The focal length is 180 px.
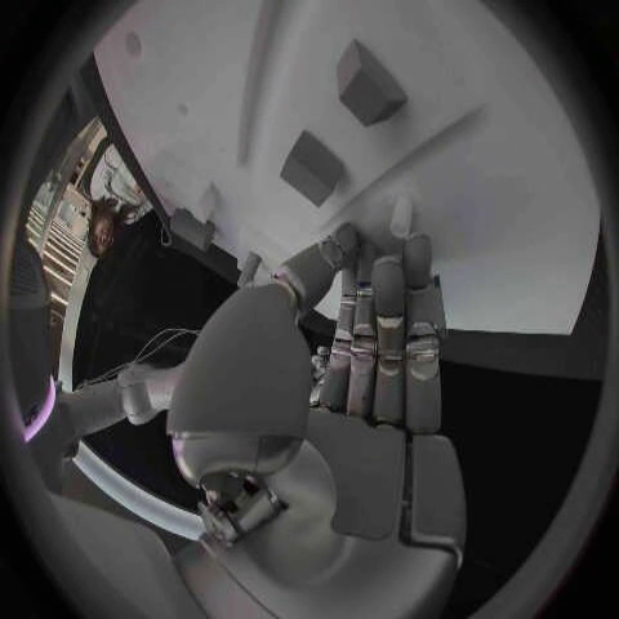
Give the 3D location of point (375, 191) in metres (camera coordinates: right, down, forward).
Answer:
(0.032, -0.048, 0.077)

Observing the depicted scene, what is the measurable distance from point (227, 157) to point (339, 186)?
0.252 feet

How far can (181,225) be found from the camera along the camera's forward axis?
0.581 feet

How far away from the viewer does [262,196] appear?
0.115 metres

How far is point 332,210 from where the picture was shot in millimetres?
96

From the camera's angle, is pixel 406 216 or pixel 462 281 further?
pixel 462 281

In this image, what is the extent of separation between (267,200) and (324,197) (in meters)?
0.070

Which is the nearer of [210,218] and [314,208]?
[314,208]

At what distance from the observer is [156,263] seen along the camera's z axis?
34.13 inches

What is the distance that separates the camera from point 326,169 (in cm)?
6.1

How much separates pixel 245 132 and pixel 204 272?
46.93 inches

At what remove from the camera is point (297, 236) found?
0.142 m

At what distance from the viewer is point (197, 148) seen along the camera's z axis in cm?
9.0

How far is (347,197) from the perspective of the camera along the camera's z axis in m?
0.082

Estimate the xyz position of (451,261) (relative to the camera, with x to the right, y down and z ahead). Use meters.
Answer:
(0.087, -0.024, 0.087)

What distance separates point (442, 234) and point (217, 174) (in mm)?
160

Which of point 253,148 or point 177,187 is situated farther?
point 177,187
